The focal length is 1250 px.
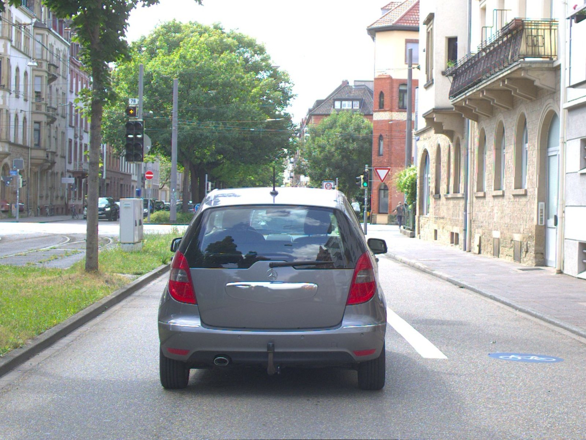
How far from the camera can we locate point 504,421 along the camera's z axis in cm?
876

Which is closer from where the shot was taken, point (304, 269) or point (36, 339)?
point (304, 269)

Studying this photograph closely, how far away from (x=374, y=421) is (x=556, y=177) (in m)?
21.6

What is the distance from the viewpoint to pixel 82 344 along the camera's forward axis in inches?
512

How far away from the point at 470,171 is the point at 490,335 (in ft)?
94.4

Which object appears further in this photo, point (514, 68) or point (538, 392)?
point (514, 68)

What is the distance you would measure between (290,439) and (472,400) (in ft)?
7.05

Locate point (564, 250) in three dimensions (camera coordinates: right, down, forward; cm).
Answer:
(621, 70, 2861)

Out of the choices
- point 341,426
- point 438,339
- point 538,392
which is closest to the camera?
point 341,426

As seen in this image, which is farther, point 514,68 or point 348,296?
point 514,68

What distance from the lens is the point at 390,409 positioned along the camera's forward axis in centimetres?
908

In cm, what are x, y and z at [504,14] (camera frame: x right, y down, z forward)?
(603, -583, 3568)

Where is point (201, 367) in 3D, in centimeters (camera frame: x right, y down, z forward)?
(-66, 105, 901)

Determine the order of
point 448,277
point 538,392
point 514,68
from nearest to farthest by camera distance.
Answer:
point 538,392 → point 448,277 → point 514,68

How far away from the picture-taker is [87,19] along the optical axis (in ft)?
72.7

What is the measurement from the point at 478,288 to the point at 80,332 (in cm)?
1102

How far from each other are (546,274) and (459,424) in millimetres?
18783

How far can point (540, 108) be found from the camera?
99.7ft

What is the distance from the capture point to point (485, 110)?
3605 cm

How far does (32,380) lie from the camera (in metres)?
10.4

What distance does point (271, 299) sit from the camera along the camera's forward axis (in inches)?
358

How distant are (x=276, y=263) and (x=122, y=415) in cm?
154

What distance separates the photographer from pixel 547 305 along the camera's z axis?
1908cm
